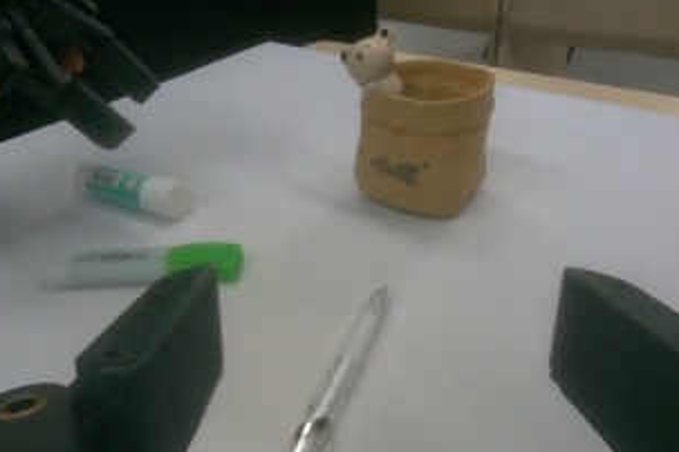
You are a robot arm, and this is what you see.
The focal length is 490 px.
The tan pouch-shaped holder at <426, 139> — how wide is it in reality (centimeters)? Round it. 7 cm
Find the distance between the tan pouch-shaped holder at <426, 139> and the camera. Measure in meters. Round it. 0.27 m
